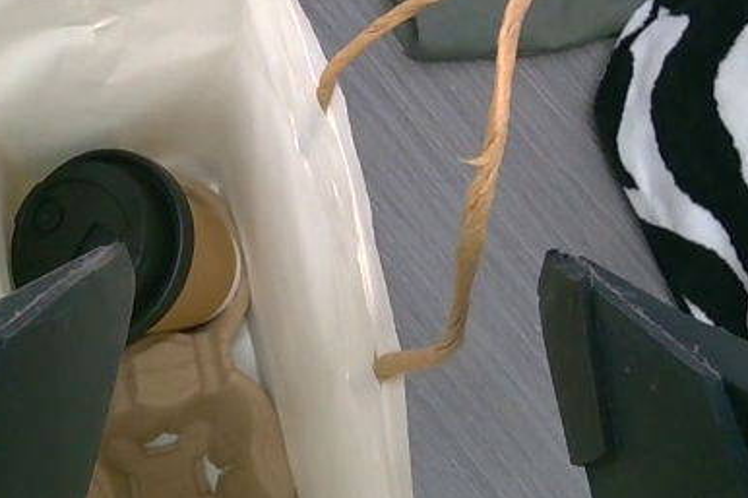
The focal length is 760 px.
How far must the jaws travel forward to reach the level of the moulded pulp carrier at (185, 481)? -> 5.3 centimetres.
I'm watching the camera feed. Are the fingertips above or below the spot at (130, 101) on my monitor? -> Below.
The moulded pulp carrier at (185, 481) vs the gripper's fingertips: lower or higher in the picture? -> Lower.
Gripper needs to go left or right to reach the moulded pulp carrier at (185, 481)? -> Left.
